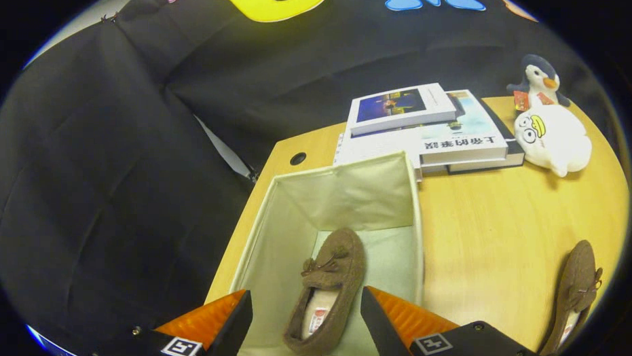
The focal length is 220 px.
The 3D distance between the storage box located at <341, 198> and the wooden counter located at <490, 238> comes to 0.25 m.
Measured point to point, point <134, 194> and point <161, 69> are 0.63 m apart.
The distance separating point <155, 265> and point <386, 213> is roughly 0.80 m.
In this image, the depth of point <341, 242> is roughly 0.33 m.
